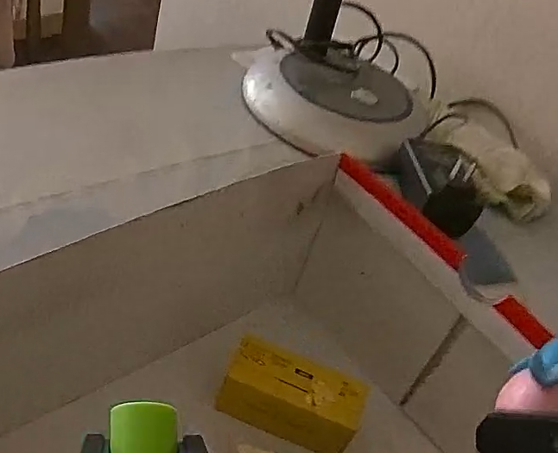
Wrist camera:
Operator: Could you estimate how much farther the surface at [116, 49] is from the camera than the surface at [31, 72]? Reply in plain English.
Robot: Roughly 164.6 centimeters farther from the camera.
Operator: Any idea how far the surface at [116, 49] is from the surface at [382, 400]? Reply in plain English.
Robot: 204.3 centimeters or so.
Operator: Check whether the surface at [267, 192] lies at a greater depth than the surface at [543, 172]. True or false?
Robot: False
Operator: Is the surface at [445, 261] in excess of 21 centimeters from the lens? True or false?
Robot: True
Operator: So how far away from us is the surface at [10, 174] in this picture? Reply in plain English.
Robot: I'd say 41.6 centimeters.
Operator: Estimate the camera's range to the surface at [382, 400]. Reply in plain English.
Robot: That's 35.2 centimeters.
